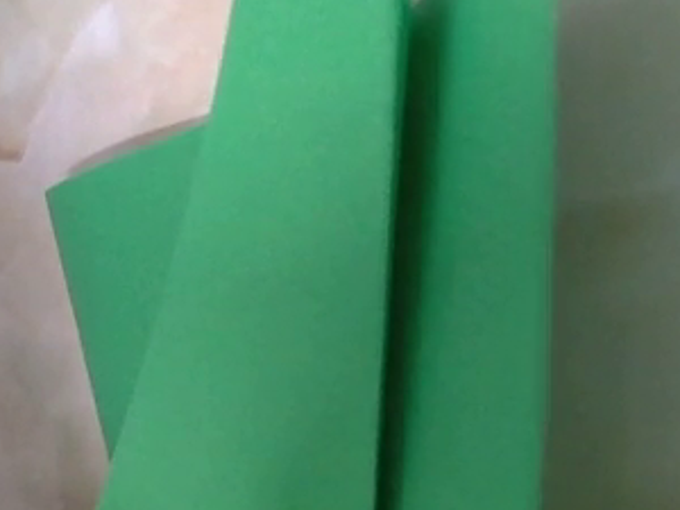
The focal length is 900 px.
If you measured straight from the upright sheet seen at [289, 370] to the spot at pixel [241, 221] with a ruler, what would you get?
1.3 cm
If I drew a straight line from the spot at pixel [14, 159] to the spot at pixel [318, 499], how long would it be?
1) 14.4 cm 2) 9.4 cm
2
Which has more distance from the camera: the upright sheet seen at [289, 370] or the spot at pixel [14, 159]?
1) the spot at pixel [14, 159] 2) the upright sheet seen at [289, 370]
1
